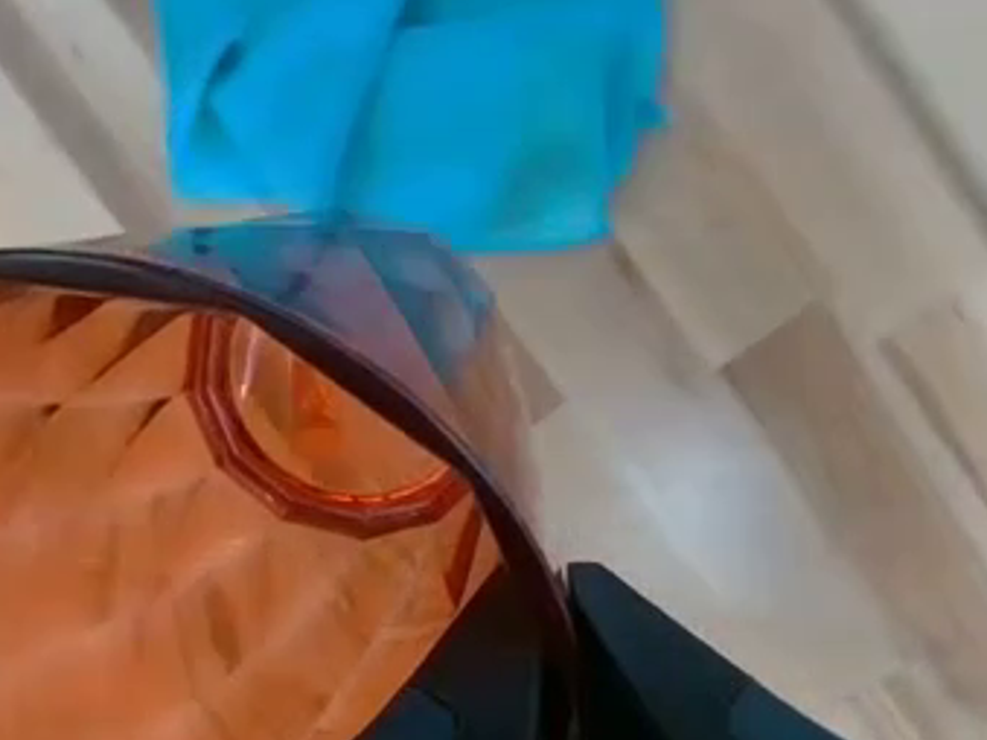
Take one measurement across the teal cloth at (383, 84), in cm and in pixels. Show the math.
Physical span ≈ 14.4 cm
Edge pixels: (170, 84), (656, 84)
Span in pixels = 656 - 170 = 486 px
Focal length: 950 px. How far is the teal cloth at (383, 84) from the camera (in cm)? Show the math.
Depth = focal length × physical span / span in pixels = 950 × 14.4 / 486 = 28.1 cm
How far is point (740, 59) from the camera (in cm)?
27.6
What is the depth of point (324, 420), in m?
0.151
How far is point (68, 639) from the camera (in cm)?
13.8
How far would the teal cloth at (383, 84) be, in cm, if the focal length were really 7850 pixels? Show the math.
Depth = focal length × physical span / span in pixels = 7850 × 14.4 / 486 = 232.6 cm
